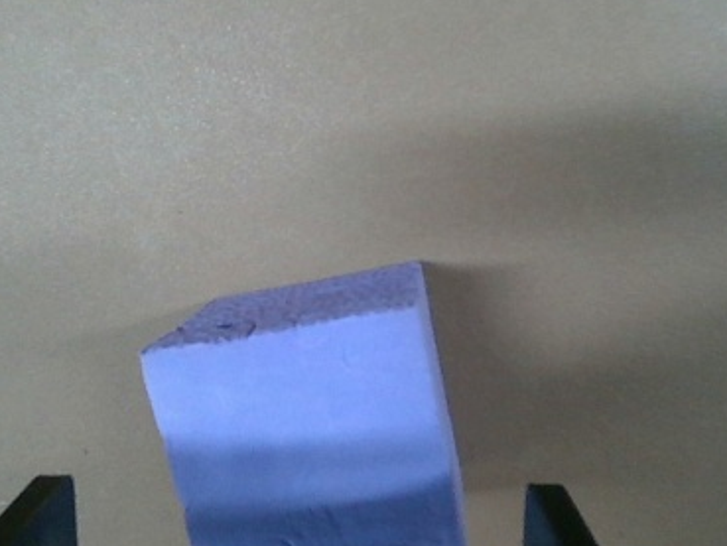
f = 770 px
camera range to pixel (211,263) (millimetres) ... 219
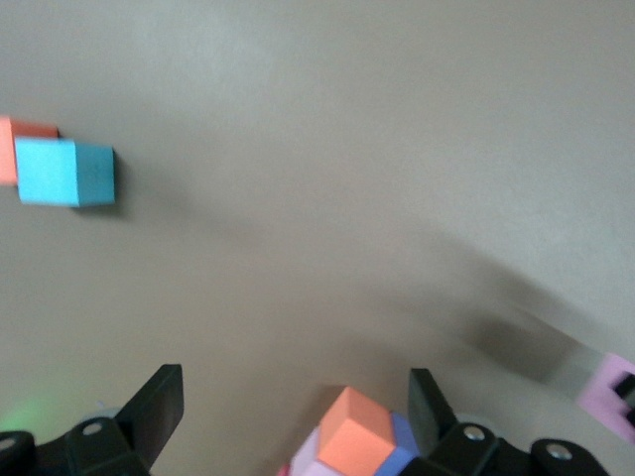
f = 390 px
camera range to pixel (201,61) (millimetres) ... 395
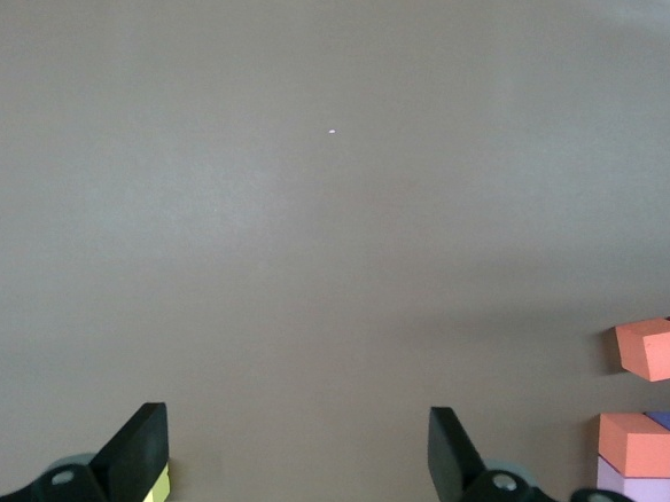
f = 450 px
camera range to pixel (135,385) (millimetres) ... 644
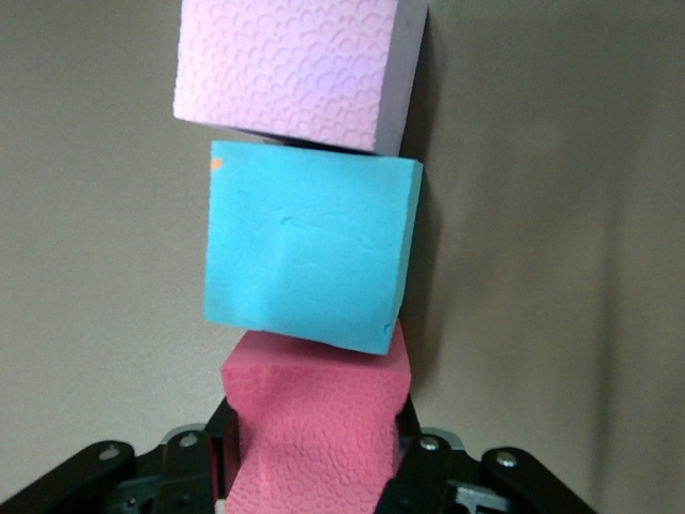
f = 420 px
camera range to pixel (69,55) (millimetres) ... 174
